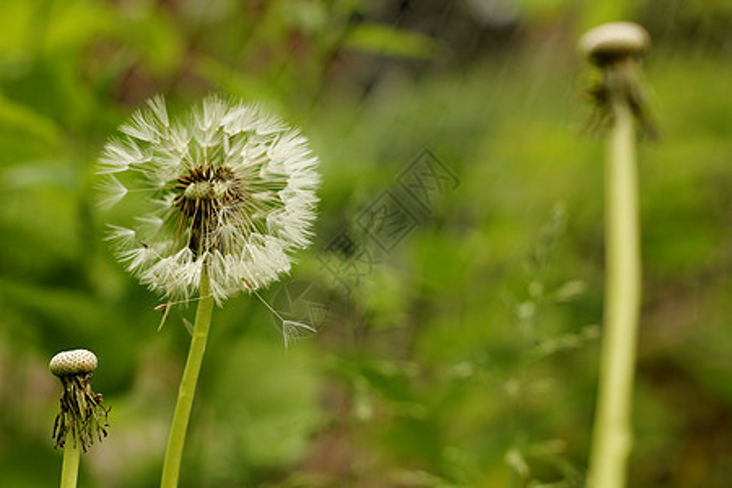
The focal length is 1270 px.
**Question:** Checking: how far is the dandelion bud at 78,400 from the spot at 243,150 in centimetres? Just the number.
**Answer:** 6.8

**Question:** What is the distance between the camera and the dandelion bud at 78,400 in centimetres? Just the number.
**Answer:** 25.0

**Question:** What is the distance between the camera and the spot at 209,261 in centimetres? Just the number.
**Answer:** 24.7

